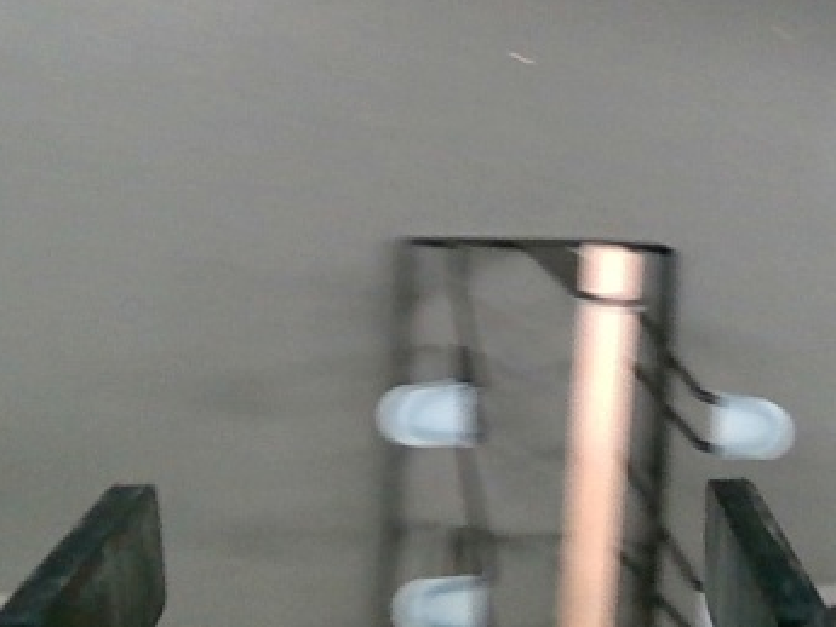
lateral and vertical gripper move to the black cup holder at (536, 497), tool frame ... 3.0 cm right and 11.5 cm down.
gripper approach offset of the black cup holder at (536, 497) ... 28.8 cm.
